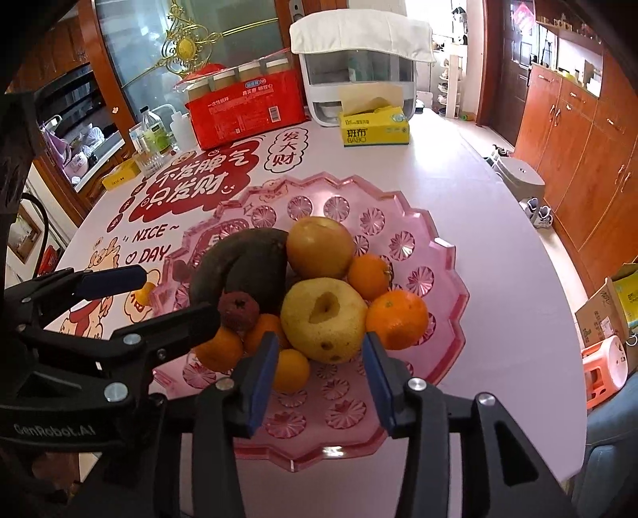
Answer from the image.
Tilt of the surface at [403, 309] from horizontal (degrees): 7 degrees
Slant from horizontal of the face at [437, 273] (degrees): 47 degrees
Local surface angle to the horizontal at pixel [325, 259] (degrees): 41 degrees
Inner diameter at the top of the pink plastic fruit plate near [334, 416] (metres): 0.26 m
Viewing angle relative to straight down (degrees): 39 degrees
